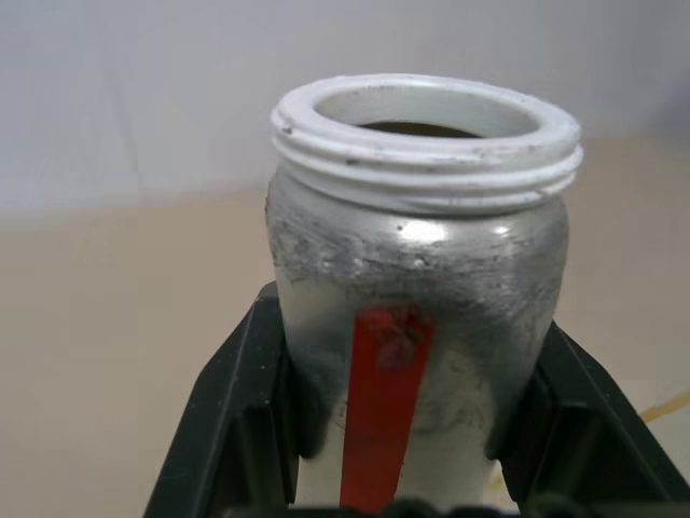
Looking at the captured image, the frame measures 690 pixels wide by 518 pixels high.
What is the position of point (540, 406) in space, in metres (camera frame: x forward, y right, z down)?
(0.063, 0.029, 0.022)

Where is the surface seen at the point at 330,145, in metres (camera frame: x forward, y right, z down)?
(0.052, -0.002, -0.014)

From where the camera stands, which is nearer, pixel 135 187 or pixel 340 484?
pixel 340 484

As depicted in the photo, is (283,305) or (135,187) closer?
(283,305)

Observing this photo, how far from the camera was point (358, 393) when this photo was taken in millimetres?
60

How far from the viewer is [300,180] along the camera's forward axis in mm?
57

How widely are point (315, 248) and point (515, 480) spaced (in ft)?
0.170

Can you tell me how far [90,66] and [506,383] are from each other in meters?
0.488

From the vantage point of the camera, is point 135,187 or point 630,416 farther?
point 135,187

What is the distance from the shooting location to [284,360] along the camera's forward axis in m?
0.066

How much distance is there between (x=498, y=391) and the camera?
61 mm

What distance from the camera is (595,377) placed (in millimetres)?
65

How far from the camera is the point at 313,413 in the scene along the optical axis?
0.220 ft

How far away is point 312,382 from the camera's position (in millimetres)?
64

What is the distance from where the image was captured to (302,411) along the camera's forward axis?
70 mm

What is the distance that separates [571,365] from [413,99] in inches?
1.95

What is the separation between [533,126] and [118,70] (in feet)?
1.540

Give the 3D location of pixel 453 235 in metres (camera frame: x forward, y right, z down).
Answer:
(0.053, 0.013, -0.003)

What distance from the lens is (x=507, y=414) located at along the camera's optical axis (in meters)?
0.066
